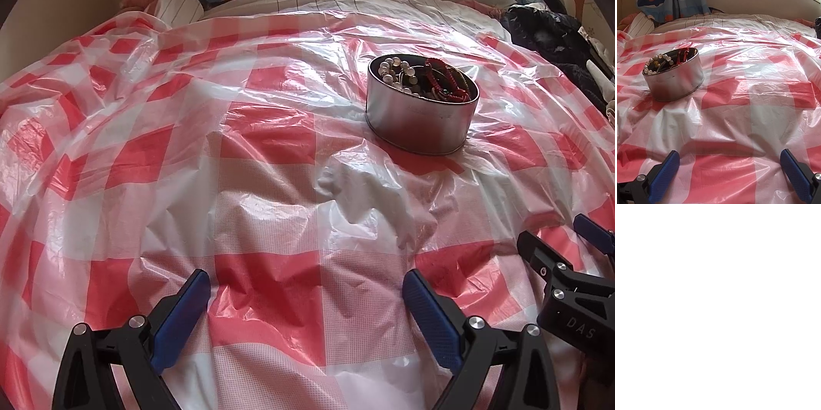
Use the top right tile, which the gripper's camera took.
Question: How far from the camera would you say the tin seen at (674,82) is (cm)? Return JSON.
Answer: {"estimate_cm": 15.2}

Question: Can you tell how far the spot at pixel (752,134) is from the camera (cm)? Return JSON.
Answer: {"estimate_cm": 11.0}

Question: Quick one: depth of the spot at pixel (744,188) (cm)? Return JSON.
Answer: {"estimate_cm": 8.1}

